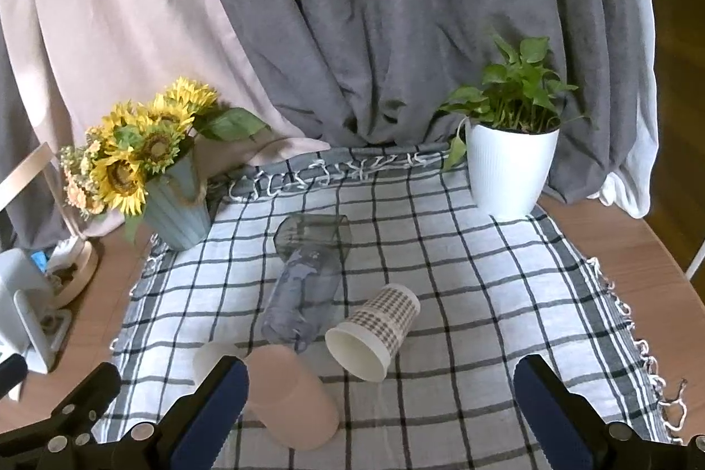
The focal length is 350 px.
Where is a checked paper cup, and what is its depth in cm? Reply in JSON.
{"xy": [373, 331], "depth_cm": 32.5}
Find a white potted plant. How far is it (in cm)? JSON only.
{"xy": [510, 157], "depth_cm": 42.7}
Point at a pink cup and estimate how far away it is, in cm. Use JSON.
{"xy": [294, 401], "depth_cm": 24.8}
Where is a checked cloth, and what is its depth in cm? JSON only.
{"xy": [432, 438], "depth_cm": 30.2}
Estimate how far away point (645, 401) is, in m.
0.278
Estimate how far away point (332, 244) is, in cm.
49.1
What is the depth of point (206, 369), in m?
0.309
